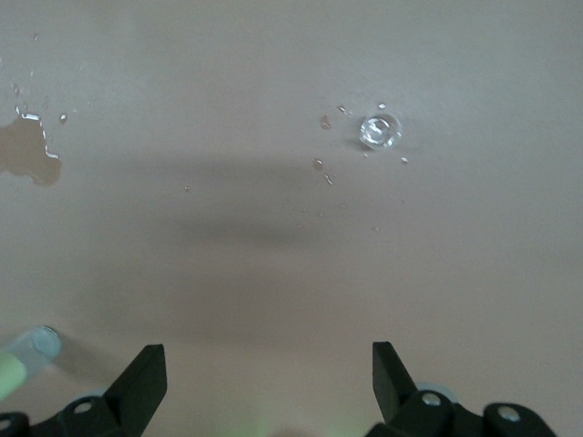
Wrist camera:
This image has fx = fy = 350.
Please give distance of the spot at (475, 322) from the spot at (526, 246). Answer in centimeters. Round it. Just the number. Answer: 14
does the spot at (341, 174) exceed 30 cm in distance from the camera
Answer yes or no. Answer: yes
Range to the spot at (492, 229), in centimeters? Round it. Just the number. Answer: 53
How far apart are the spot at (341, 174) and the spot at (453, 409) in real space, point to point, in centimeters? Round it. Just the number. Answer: 46
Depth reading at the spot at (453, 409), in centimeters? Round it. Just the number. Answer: 10
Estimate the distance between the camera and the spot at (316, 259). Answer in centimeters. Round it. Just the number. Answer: 58
